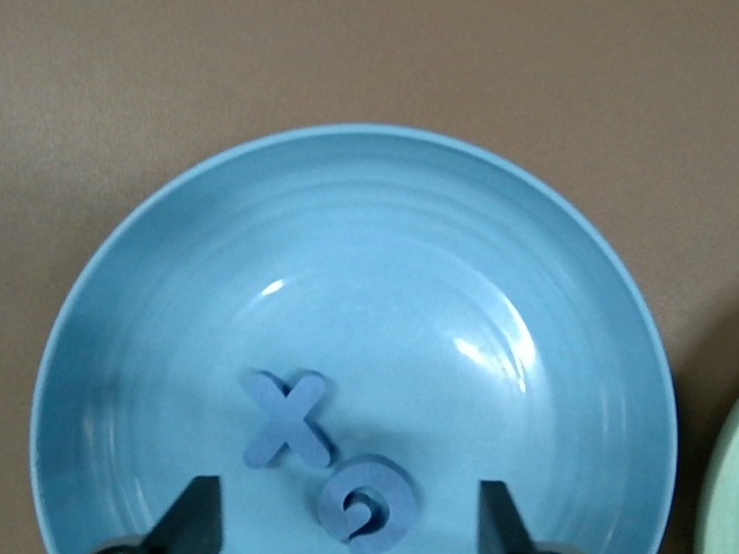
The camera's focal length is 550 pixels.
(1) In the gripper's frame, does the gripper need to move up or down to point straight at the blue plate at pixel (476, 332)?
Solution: Up.
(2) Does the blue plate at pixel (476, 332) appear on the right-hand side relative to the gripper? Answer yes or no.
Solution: Yes.
